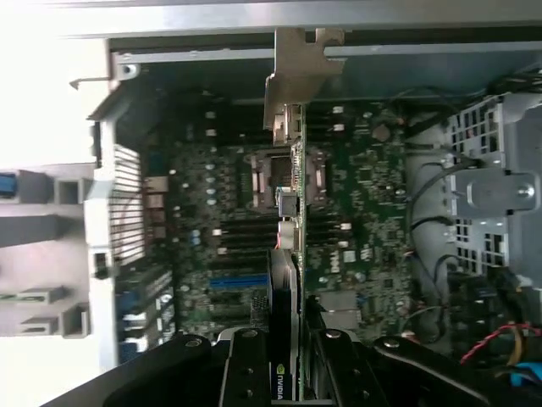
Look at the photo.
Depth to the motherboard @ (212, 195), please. ~39.5 cm
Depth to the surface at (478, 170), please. ~32.3 cm
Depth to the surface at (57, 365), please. ~40.9 cm
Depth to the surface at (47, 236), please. ~38.9 cm
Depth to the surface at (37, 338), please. ~40.9 cm
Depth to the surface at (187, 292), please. ~39.6 cm
